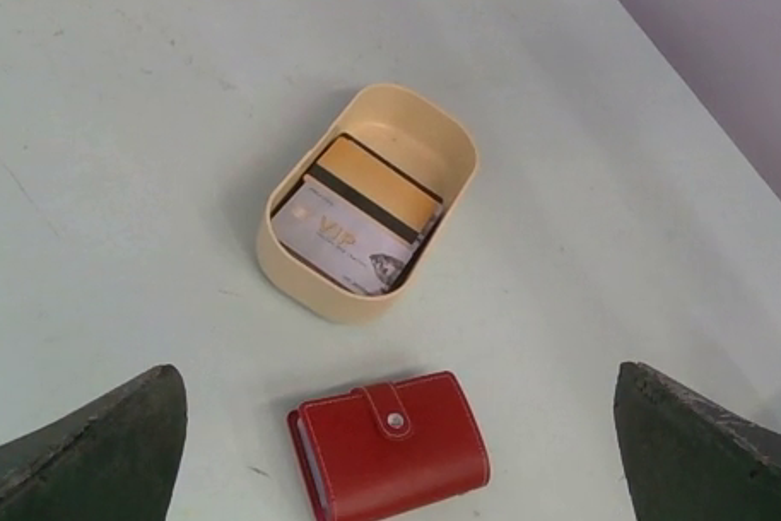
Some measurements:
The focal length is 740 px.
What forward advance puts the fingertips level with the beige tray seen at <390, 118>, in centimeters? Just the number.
37.6
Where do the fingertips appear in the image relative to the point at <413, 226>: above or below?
below
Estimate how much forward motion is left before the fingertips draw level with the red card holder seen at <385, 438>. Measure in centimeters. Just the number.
11.8
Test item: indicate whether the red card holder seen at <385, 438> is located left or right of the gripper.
left
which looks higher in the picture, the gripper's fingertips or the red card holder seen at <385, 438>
the gripper's fingertips
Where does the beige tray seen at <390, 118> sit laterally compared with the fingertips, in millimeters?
left: 10
